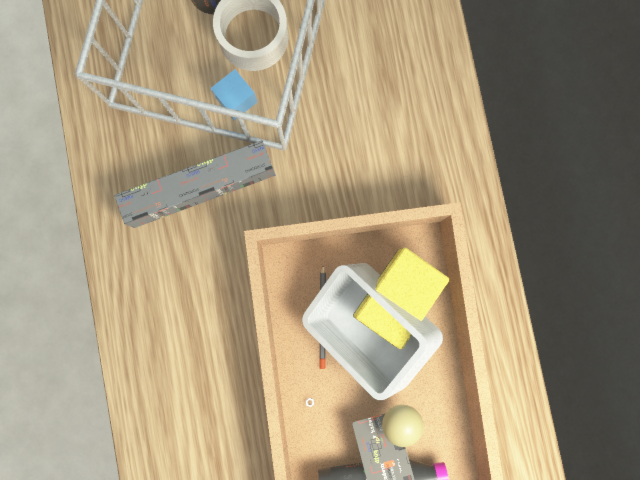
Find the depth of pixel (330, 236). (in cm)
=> About 85.9 cm from the camera.
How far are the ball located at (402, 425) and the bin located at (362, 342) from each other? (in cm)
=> Roughly 11.7 cm.
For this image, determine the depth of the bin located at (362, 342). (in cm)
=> I'd say 81.9 cm.
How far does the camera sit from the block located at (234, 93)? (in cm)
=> Roughly 83.8 cm.
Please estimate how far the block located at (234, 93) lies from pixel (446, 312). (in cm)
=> Looks like 38.8 cm.
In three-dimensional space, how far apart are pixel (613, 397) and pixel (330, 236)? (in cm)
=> Straight line: 48.4 cm.
